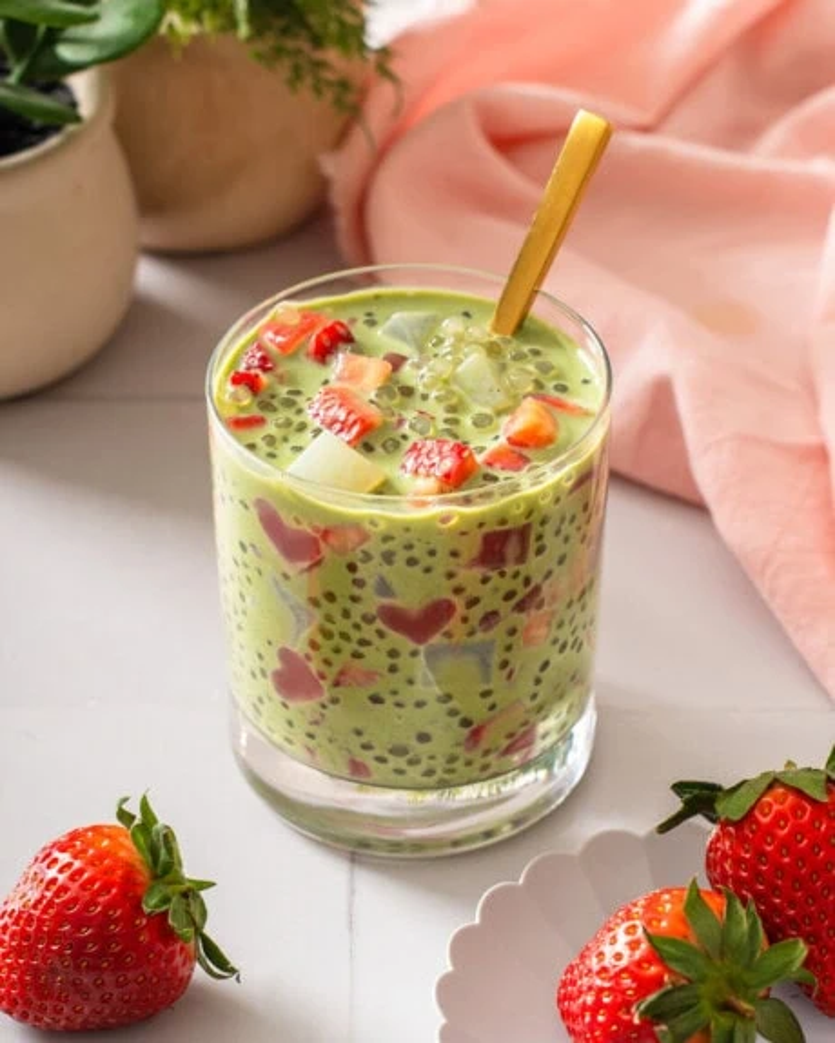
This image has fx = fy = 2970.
(1) Find the depth of the glass rim located at (407, 497). Give it in cm.
Solution: 58.0
(2) Estimate the camera's range to the clear glass cup located at (414, 624). Give it in cm.
Solution: 59.7
(3) The diced strawberry piece located at (343, 414) nearer to the lens than the white ceramic pot located at (218, 146)? True or false?
Solution: true
(4) Depth of the gold spoon located at (552, 218) from the viewer in cm?
Solution: 61.0
(5) Let me check the distance from the glass rim located at (407, 497) to the diced strawberry piece located at (343, 414). Give it in cm.
Solution: 3.3
